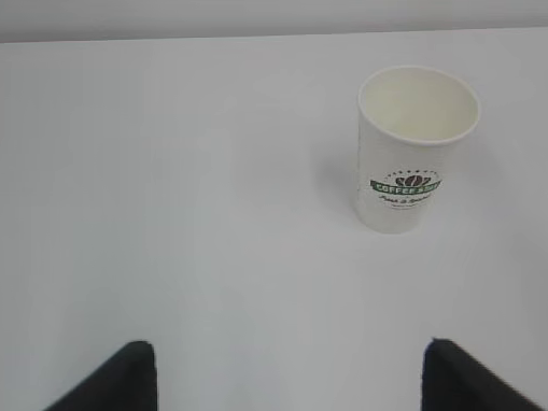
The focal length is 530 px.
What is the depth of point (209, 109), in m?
0.543
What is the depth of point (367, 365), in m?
0.373
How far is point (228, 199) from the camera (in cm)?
46.7
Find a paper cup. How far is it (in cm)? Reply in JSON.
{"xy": [417, 110], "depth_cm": 42.2}
